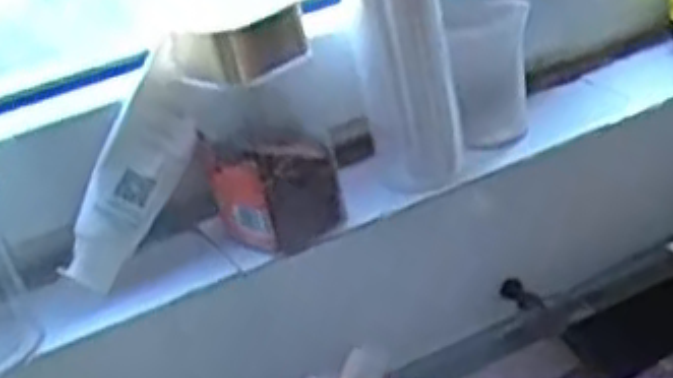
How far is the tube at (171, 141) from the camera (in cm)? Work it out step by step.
Edges: (291, 4), (65, 276)
Physical size ≈ 20.5 cm
Apparent size = √((291 − 65)² + (276 − 4)²) = 354 px
Focal length ≈ 1210 px
Depth = focal length × physical size / apparent size = 1210 × 20.5 / 354 = 70.1 cm
